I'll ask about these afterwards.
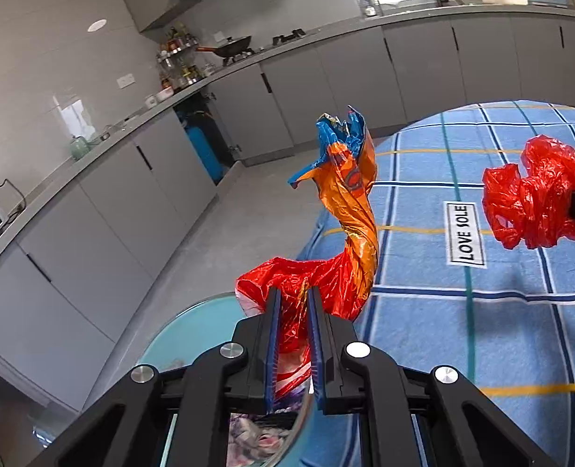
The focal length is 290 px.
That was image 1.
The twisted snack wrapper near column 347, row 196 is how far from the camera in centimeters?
14.0 cm

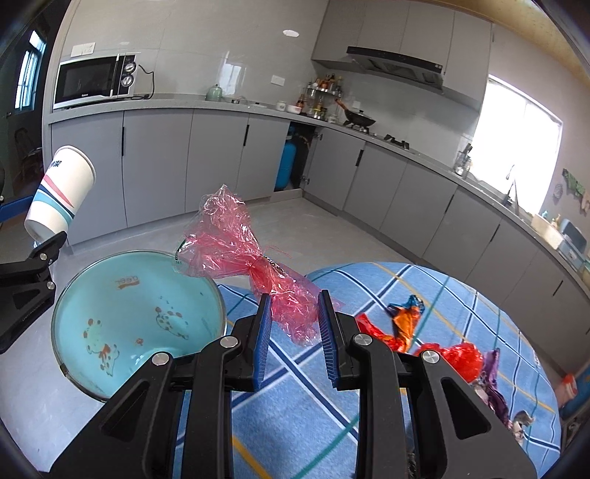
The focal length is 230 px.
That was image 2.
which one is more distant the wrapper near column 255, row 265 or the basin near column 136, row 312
the basin

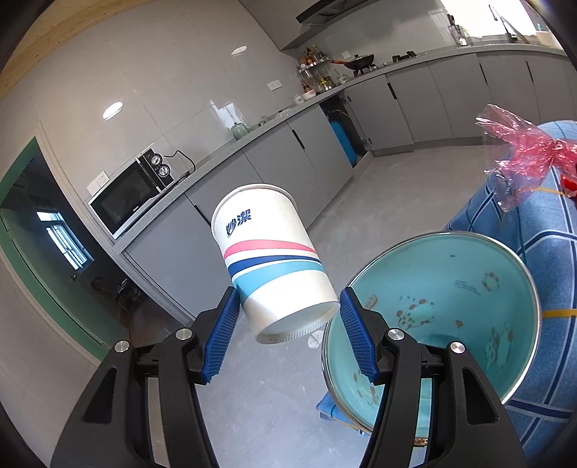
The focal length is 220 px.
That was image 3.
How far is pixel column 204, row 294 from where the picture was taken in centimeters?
106.2 cm

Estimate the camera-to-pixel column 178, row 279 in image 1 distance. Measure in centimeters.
143.8 cm

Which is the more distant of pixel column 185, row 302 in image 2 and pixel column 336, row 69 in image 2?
pixel column 336, row 69 in image 2

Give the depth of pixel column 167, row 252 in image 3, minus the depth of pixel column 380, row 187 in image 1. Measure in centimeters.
59.3 cm

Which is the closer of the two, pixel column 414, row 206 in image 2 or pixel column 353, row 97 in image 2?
pixel column 414, row 206 in image 2

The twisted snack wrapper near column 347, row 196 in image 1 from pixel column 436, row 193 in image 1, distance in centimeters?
21.2 cm

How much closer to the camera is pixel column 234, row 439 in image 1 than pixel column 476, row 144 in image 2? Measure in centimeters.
116.8 cm

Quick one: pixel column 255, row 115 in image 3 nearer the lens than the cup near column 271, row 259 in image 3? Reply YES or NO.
NO

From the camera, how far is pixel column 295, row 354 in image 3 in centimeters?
86.5 cm

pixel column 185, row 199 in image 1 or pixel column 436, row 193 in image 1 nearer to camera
pixel column 436, row 193 in image 1

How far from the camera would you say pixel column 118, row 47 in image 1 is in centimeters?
165.2 cm

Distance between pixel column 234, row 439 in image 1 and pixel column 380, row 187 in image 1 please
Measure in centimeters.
34.8 cm

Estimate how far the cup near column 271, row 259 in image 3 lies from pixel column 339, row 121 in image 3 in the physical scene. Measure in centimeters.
208.7 cm

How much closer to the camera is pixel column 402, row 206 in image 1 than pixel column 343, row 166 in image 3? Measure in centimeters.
137.0 cm

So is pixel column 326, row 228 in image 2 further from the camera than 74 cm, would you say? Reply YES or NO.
YES

